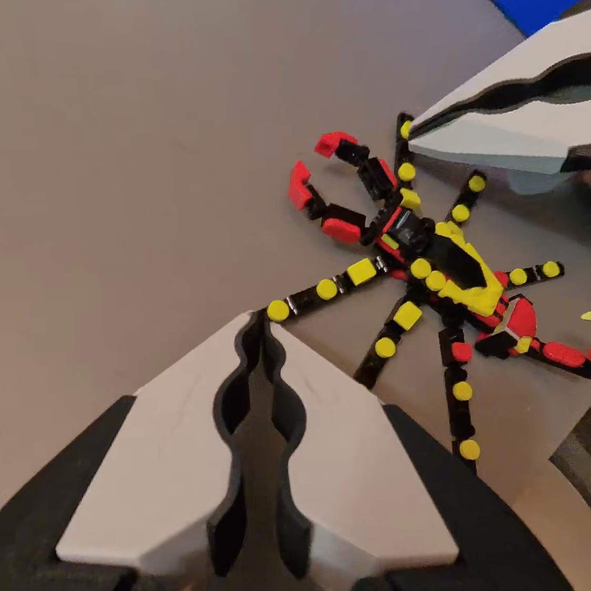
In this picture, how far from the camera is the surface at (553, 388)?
206 mm

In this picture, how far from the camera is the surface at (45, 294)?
140 mm

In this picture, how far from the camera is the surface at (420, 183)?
229 mm

